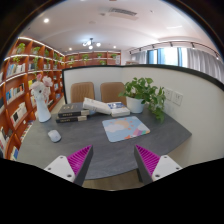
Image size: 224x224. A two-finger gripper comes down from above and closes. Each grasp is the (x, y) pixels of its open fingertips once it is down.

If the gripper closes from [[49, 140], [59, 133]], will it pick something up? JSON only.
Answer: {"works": true}

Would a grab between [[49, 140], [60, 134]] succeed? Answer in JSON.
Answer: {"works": true}

